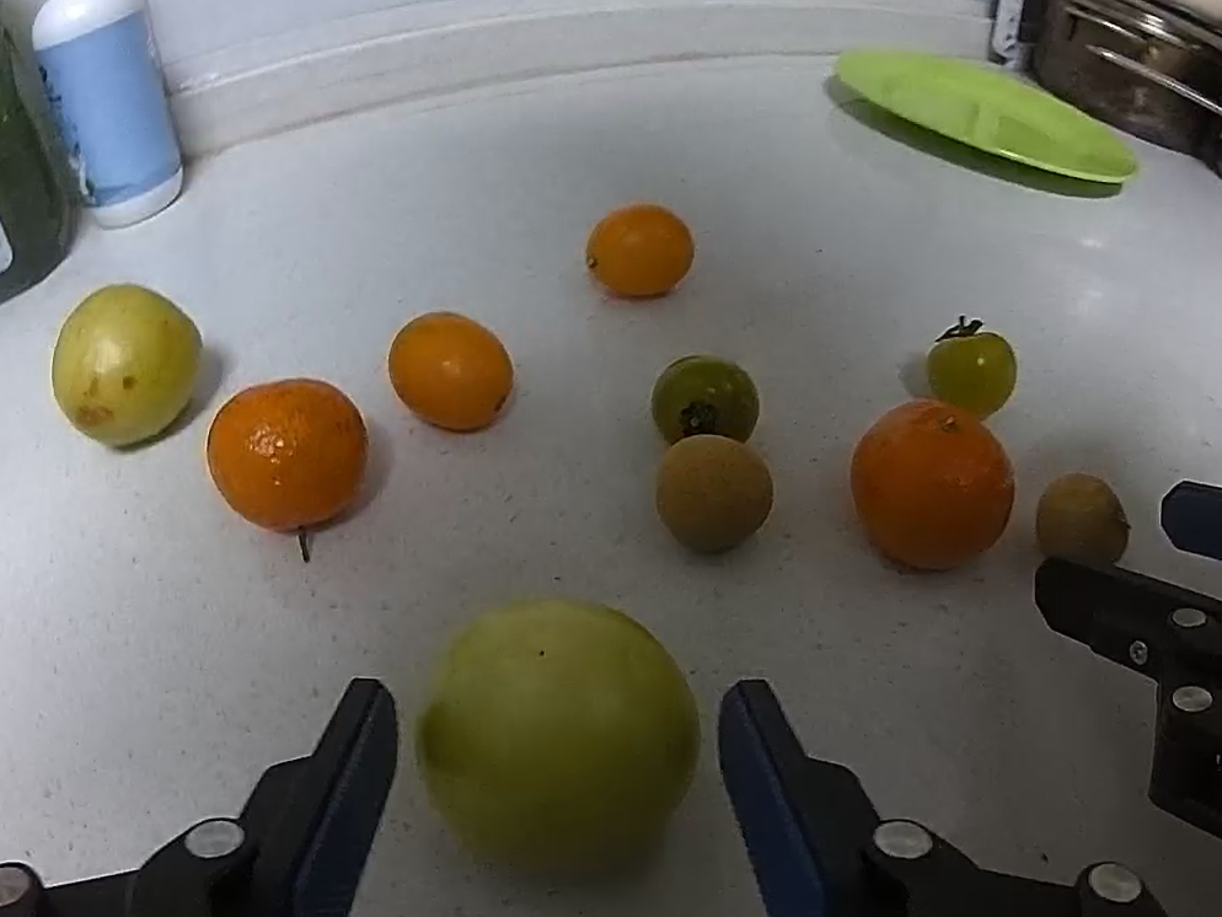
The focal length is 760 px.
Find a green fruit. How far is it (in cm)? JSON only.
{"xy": [555, 735], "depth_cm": 10.5}
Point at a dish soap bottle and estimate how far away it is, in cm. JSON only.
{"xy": [90, 31], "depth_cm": 25.4}
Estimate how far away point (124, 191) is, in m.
0.32
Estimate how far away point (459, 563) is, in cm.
18.3
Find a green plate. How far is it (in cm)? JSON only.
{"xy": [971, 103], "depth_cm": 43.4}
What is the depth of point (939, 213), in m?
0.31
